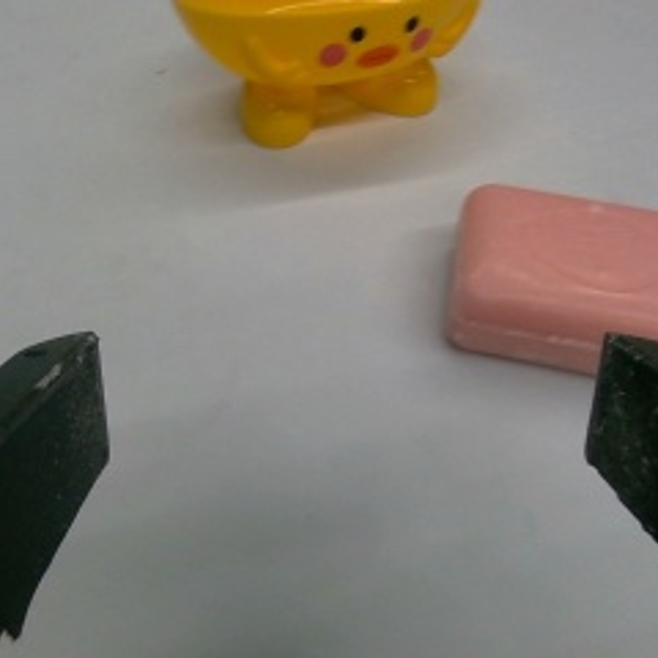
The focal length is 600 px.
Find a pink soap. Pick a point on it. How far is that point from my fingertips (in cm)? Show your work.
Where the fingertips would meet: at (344, 363), depth ≈ 11.2 cm
Pink soap: at (579, 267), depth ≈ 16.7 cm
Forward = object depth - fingertip depth = 16.7 - 11.2 = 5.5 cm
Right of the fingertips ≈ 7.2 cm
Down from the fingertips ≈ -2.4 cm
Total distance = √(forward² + right² + down²) = √(5.5² + 7.2² + (-2.4)²) = 9.4 cm
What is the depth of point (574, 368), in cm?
17.4
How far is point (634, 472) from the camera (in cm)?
8.2
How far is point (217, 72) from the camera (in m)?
0.272
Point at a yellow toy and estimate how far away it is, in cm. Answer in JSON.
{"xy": [308, 47], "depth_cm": 20.1}
